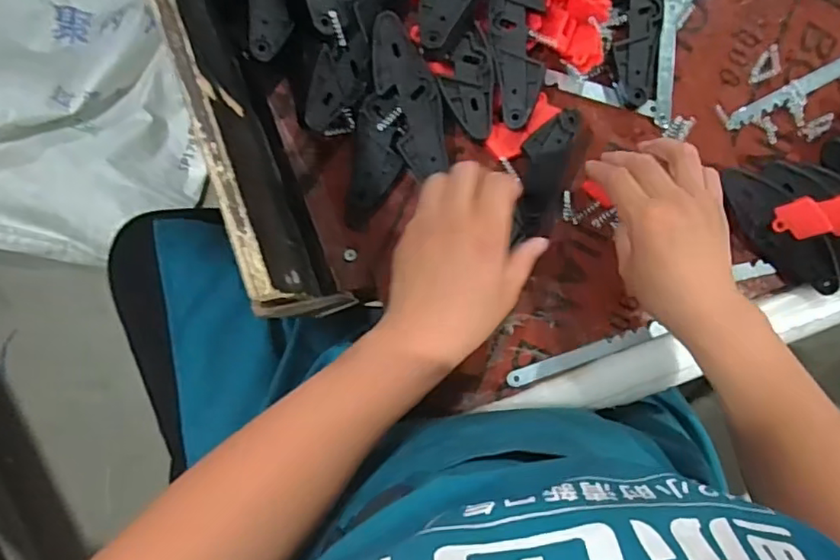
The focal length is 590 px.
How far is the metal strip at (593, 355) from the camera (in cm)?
46.8
